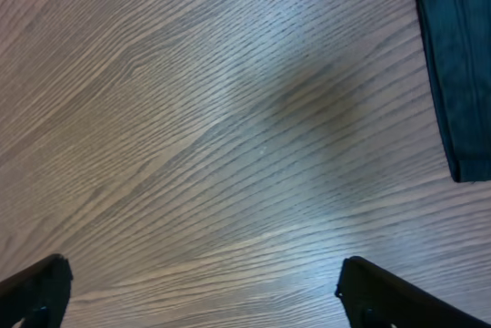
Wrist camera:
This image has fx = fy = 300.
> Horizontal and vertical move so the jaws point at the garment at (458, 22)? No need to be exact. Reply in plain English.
17 cm right and 8 cm up, roughly.
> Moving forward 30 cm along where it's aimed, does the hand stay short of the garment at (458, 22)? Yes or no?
No.
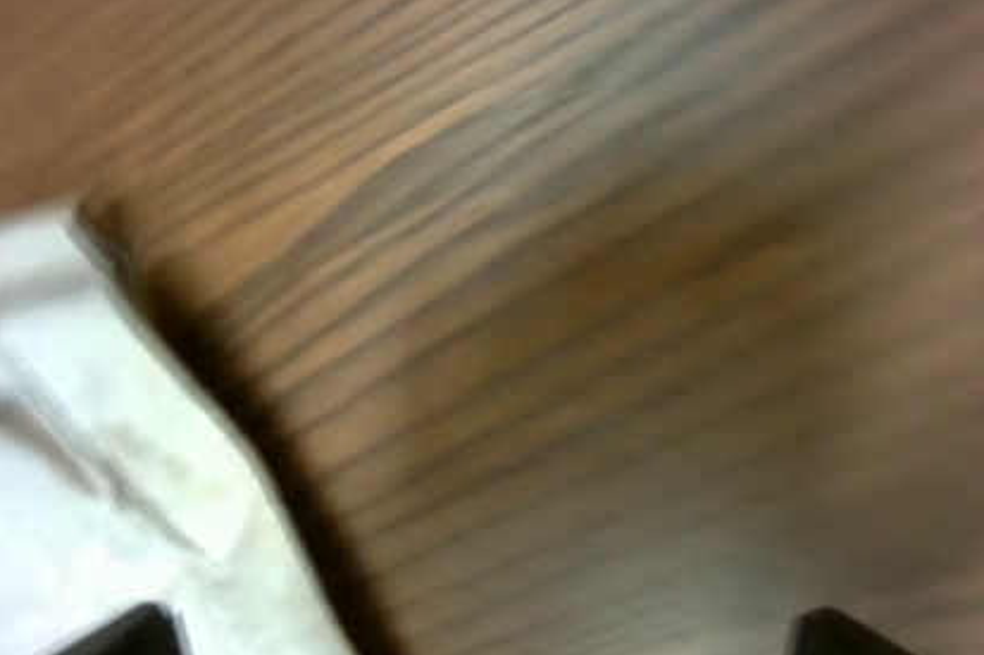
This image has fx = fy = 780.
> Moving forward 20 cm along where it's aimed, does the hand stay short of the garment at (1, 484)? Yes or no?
No.
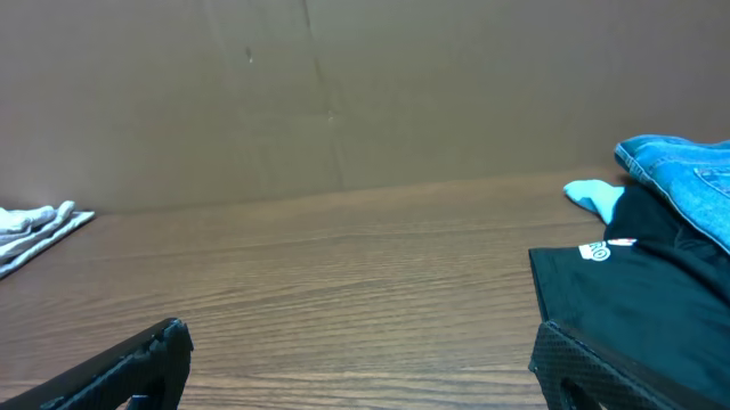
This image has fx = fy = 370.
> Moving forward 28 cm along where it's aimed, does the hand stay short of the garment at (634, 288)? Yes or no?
No.
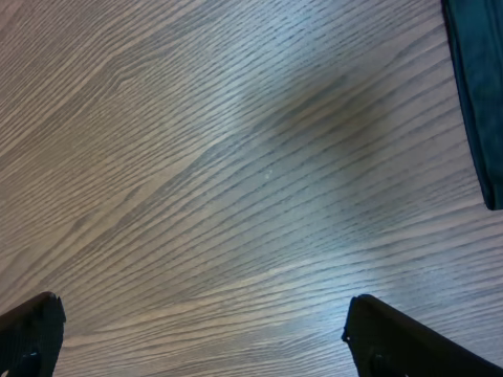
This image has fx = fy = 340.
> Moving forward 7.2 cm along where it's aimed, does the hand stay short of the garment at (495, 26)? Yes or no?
Yes.
